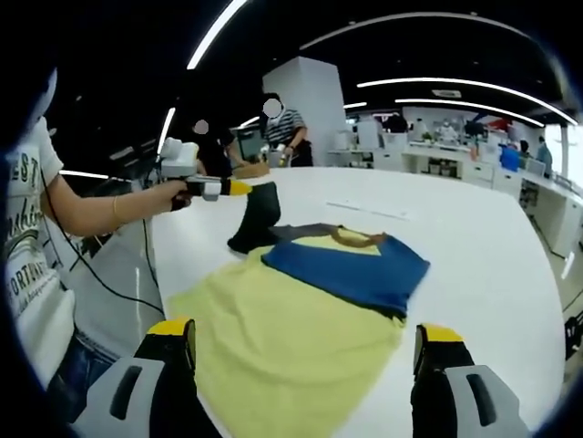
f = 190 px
the blue panel at (350, 268) → the striped shirt at (282, 128) length ... 173.1 centimeters.
point (371, 348) observed depth ... 19.2 centimeters.
distance the garment at (292, 338) to point (196, 231) ... 57.6 centimeters.
point (280, 88) ↔ point (371, 348) distance ... 358.6 centimeters.
depth of the garment at (292, 338) ... 22.5 centimeters.
depth difference (the striped shirt at (282, 128) farther than the blue panel at (350, 268)) ... 133.0 centimeters.
